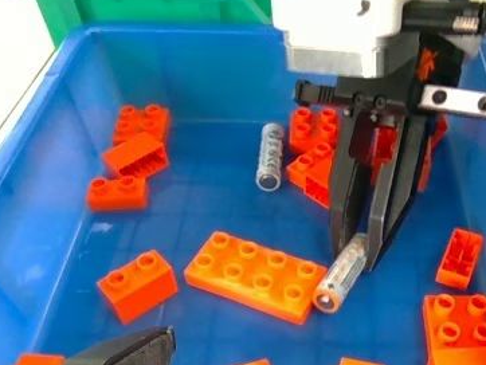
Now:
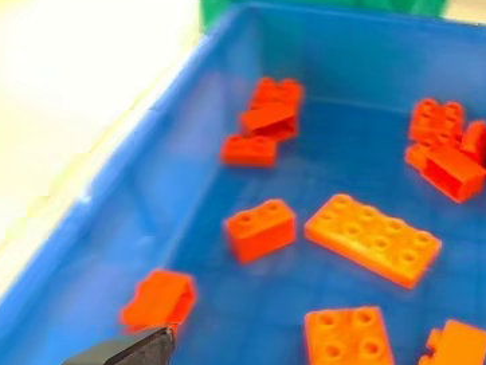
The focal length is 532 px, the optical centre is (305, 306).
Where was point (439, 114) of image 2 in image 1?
[315, 124]
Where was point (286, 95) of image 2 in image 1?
[152, 123]
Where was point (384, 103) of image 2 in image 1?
[258, 118]
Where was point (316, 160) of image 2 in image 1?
[192, 192]
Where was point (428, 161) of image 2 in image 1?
[308, 180]
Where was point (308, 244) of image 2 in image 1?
[191, 292]
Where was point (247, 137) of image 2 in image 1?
[113, 179]
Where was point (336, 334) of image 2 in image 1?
out of view
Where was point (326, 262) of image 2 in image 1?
[213, 308]
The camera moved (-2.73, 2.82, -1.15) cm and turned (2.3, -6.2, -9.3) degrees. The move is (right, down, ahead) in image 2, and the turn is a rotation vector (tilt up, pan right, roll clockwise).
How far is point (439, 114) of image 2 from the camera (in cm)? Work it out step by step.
Same point in image 1: (315, 124)
Lens distortion: small
Corrected for the turn = (315, 124) rotated by (-2.3, 6.2, 9.3) degrees = (400, 154)
Parallax in y = 154 - 114 = 40 px
Pixels from centre = 154 - 306 = -152 px
Depth = (focal length * move down - pixels from centre * move ahead) / parallax = (532 * 2.82 - (-152) * (-1.15)) / 40 = (1500.24 - 174.8) / 40 = 1325.44 / 40 = 33.1 cm
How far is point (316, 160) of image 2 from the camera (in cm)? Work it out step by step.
Same point in image 1: (192, 192)
Lens distortion: small
Corrected for the turn = (192, 192) rotated by (-2.3, 6.2, 9.3) degrees = (269, 204)
Parallax in x = 269 - 316 = -47 px
Pixels from centre = 269 - 305 = -36 px
Depth = (focal length * move right - pixels from centre * move ahead) / parallax = (532 * (-2.73) - (-36) * (-1.15)) / (-47) = (-1452.36 - 41.4) / (-47) = -1493.76 / (-47) = 31.8 cm
